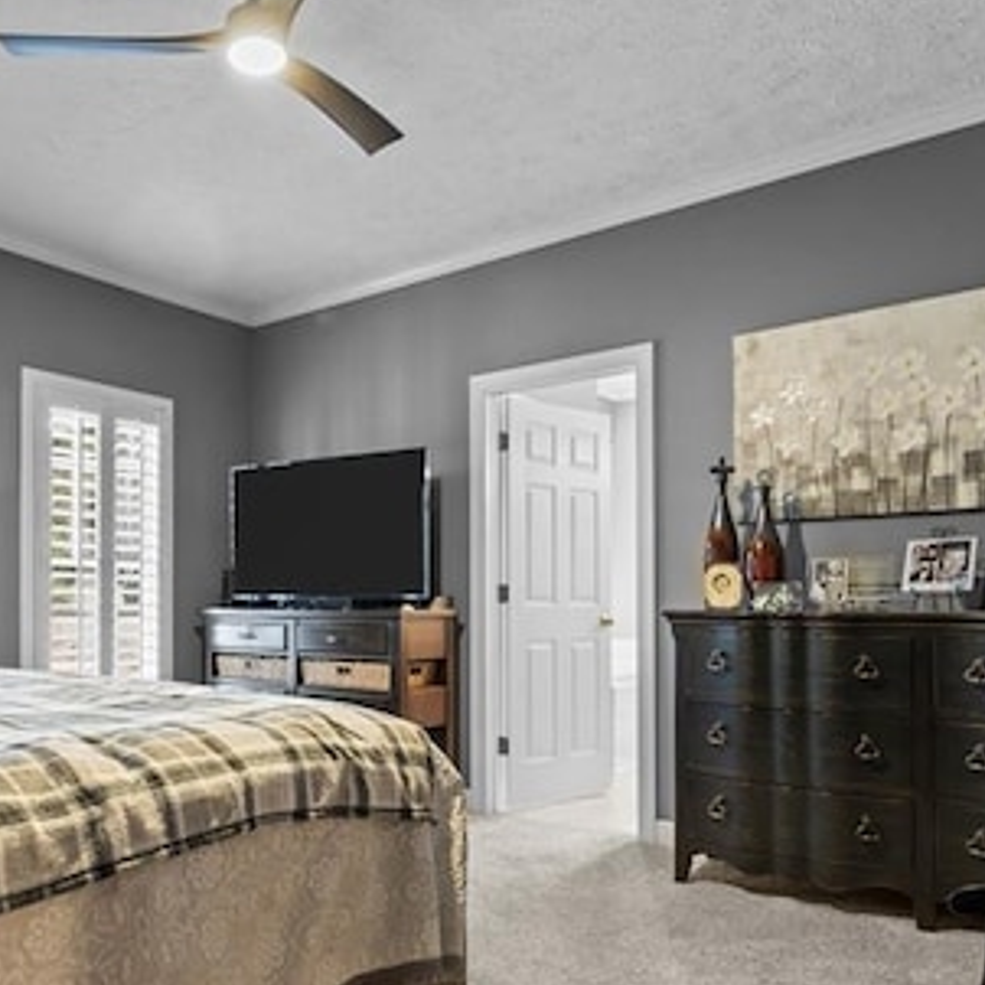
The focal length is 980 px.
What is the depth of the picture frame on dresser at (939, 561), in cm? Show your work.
Opposite edges: (902, 565), (976, 565)
Actual size ≈ 25.5 cm
Size in pixels = 976 - 902 = 74 px
Depth = focal length × actual size / size in pixels = 980 × 25.5 / 74 = 337.7 cm
